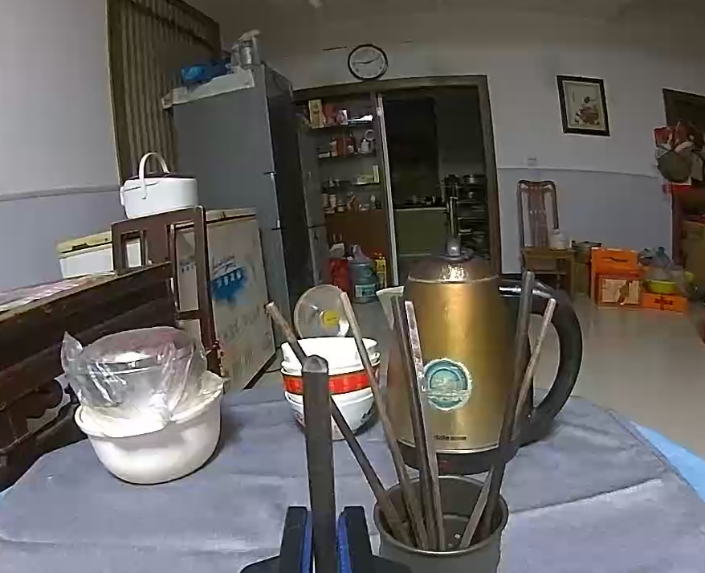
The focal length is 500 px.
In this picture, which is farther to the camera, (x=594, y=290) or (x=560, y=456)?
(x=594, y=290)

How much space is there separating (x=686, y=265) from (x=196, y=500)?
194.51 inches

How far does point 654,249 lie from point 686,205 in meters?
0.62

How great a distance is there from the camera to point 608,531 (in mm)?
350

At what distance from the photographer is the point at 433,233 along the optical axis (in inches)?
197.47

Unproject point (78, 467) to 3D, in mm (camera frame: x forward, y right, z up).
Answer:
(523, -347, -215)

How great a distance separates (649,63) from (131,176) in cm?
468.3

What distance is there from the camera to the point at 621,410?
185.9cm

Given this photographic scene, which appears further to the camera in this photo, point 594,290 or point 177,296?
point 594,290

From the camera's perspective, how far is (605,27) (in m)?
3.93

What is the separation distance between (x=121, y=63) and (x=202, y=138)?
0.72 meters

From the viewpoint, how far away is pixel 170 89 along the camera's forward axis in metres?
3.01

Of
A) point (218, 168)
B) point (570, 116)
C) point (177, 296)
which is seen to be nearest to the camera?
point (177, 296)

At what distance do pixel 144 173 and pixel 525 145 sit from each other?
3595 mm

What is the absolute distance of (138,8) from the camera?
8.474 ft

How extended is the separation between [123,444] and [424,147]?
15.465ft

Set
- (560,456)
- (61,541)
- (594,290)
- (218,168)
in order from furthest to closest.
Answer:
(594,290)
(218,168)
(560,456)
(61,541)

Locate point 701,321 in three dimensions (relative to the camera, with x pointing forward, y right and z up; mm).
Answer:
(3194, 2752, -117)

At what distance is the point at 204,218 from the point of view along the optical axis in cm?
163.0

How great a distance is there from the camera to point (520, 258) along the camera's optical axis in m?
4.50

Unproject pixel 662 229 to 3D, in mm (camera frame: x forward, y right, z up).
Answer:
(4200, 3044, 717)

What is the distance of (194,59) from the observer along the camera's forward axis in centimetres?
338.5

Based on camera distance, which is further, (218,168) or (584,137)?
(584,137)
